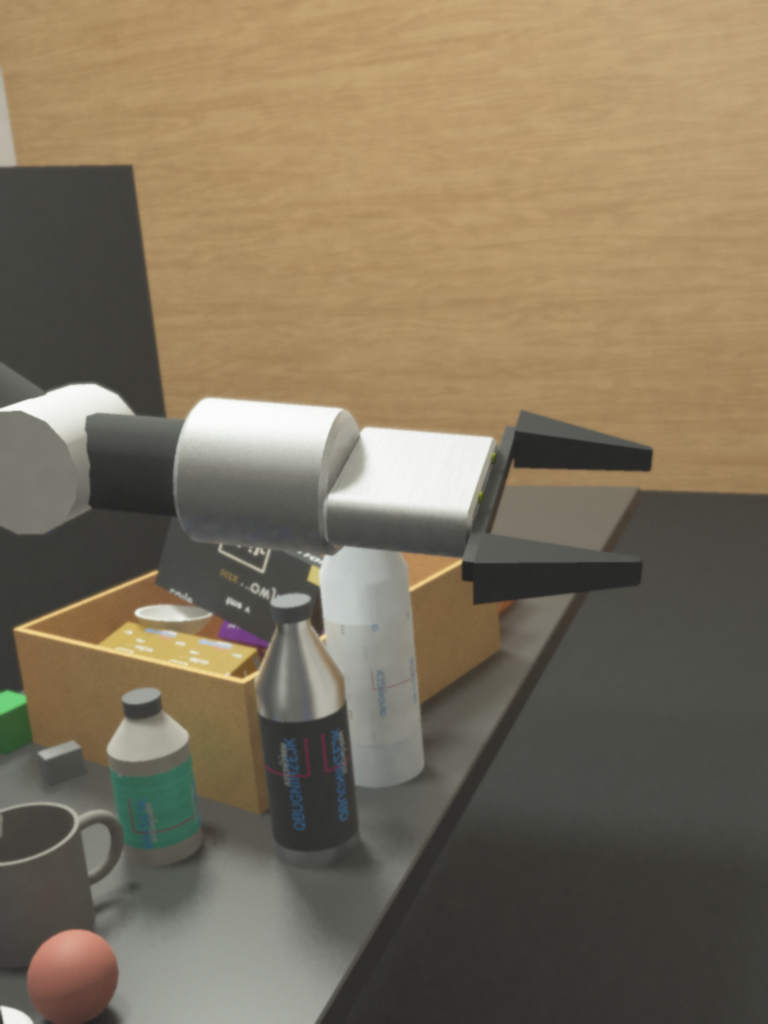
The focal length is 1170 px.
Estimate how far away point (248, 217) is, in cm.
491.2
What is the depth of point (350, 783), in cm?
90.6
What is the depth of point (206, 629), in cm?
134.0
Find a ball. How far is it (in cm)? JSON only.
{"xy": [72, 977], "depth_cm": 72.6}
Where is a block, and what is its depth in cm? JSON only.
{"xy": [61, 763], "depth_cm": 107.3}
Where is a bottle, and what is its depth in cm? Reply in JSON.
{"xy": [306, 743], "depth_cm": 87.4}
